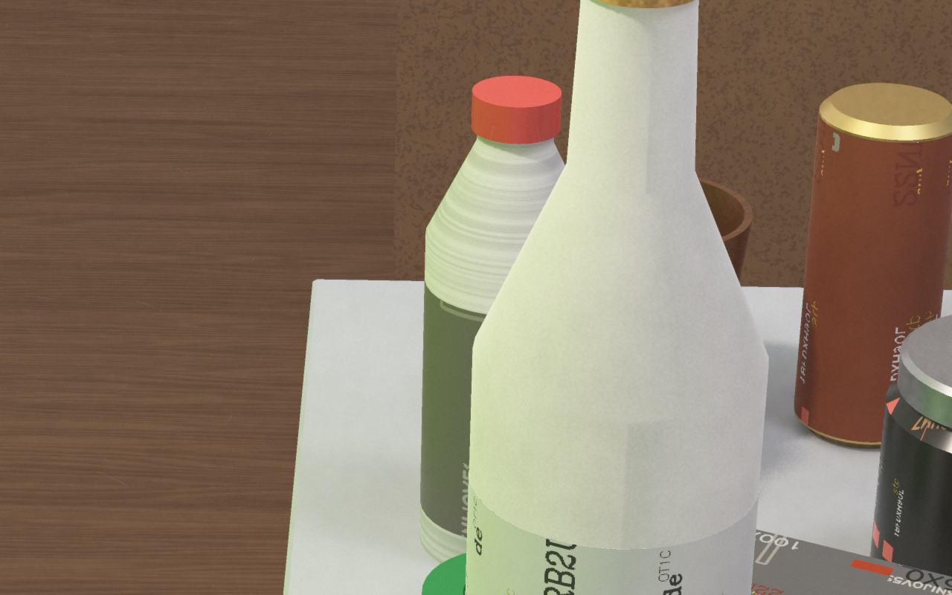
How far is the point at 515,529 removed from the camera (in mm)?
683

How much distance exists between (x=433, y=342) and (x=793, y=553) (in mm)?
165

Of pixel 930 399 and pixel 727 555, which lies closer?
pixel 727 555

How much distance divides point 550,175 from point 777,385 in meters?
0.225

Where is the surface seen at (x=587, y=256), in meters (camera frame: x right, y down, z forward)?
(0.027, -0.010, 0.660)

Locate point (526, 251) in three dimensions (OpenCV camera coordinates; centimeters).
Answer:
(1.3, -1.1, 67.7)

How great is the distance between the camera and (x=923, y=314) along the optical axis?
1022mm

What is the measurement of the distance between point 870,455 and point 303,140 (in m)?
2.178

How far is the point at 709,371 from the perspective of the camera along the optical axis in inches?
26.16

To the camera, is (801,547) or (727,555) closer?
(727,555)

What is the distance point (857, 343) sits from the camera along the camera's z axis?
1.023 metres

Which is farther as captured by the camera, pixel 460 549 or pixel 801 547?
pixel 460 549

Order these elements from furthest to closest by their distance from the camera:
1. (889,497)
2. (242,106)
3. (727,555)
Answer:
1. (242,106)
2. (889,497)
3. (727,555)

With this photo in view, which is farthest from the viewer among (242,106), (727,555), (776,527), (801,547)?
(242,106)

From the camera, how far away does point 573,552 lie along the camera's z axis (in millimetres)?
676

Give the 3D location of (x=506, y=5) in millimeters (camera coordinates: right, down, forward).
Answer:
(28, -266, 2457)

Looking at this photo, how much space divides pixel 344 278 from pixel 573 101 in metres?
2.168

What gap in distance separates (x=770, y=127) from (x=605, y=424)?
1877mm

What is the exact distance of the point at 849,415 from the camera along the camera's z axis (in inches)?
40.78

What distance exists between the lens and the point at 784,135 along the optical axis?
2515 mm

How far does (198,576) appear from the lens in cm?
227.1

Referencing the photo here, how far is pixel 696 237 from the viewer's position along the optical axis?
664 millimetres

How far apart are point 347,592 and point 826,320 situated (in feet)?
0.721
